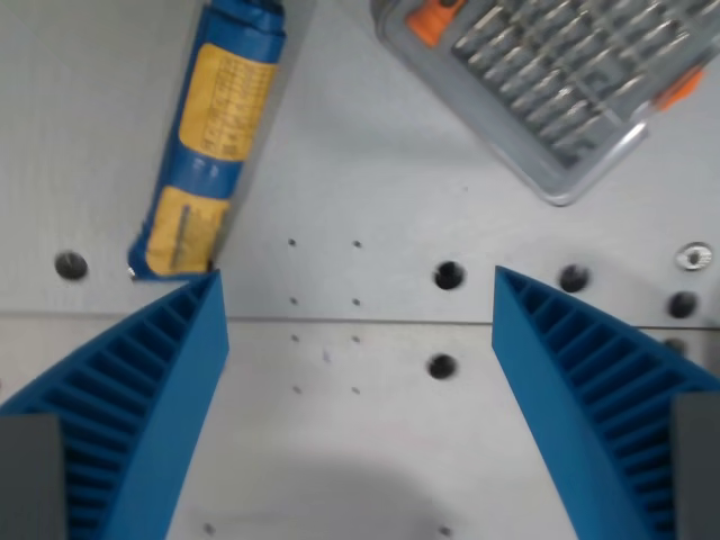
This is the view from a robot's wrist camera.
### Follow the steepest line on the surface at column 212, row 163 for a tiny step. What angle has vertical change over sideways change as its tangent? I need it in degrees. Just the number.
9

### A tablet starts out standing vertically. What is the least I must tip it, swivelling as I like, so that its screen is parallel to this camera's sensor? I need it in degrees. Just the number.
64

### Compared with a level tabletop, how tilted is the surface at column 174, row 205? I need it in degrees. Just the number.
12

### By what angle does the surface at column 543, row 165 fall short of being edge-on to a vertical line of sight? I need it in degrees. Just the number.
73

